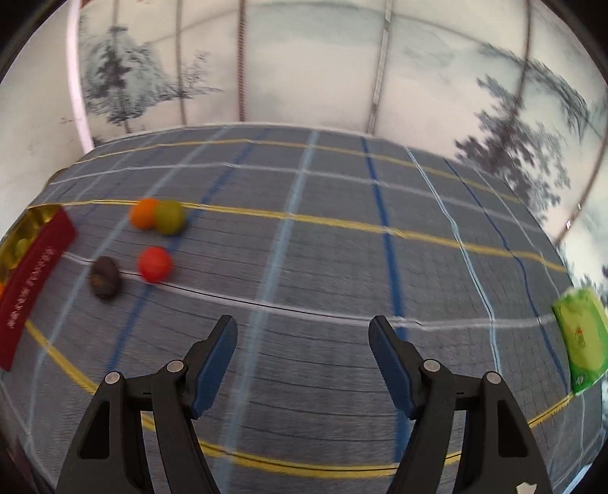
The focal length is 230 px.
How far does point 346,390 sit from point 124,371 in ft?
0.520

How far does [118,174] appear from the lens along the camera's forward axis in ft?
1.051

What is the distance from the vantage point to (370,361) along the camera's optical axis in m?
0.145

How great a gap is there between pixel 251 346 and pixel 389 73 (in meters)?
0.846

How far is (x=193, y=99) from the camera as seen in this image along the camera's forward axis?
0.839 m

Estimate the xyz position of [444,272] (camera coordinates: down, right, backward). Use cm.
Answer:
(1.3, 14.2, -20.3)

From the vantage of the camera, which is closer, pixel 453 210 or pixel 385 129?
pixel 453 210

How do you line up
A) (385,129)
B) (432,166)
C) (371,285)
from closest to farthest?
(371,285)
(432,166)
(385,129)

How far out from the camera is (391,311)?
0.172m

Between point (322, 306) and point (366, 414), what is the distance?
8.5 centimetres

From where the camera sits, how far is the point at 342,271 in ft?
0.646

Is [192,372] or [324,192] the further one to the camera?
[324,192]

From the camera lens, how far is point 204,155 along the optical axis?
0.351 meters

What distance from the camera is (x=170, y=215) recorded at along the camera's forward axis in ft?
0.649

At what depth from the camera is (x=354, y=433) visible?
11.1 centimetres

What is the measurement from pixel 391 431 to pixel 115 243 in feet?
1.017

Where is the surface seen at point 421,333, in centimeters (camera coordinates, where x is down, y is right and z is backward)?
(5.7, 9.3, -15.9)

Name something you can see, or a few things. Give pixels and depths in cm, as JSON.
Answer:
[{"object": "tablecloth", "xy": [342, 266], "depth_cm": 20.1}]
